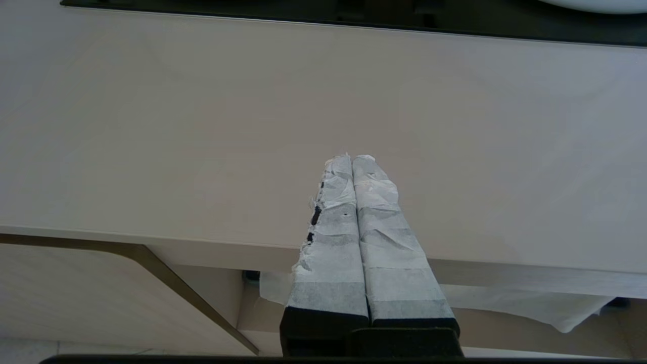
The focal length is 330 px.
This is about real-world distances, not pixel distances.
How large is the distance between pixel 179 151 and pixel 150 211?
2.11 inches

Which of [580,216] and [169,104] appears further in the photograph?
[169,104]

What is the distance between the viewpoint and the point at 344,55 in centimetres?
32.9

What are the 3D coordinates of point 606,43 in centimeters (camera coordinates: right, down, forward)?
(30.9, -15.7, 35.7)

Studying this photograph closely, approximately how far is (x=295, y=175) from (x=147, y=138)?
122mm

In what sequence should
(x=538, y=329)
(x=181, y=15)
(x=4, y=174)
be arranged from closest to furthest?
1. (x=4, y=174)
2. (x=181, y=15)
3. (x=538, y=329)

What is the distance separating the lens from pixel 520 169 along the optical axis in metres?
0.257

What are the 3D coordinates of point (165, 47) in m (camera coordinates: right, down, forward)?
(-0.158, -0.138, 0.324)

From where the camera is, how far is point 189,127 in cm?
26.7

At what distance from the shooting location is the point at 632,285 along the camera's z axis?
223 millimetres

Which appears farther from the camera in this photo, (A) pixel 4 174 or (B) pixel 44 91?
(B) pixel 44 91

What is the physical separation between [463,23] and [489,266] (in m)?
0.275

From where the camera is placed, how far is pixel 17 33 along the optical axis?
326mm

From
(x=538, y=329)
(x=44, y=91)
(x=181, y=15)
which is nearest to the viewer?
(x=44, y=91)

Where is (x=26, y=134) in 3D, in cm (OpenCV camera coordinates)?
(-23.4, -4.1, 25.5)

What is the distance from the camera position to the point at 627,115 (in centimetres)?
29.8

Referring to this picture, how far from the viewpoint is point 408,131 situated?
0.275m

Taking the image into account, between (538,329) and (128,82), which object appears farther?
(538,329)

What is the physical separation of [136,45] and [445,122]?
0.307 metres

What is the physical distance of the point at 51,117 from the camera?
266 mm

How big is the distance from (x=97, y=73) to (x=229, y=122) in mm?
142

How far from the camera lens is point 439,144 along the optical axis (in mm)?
268

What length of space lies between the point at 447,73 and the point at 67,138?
0.337 meters
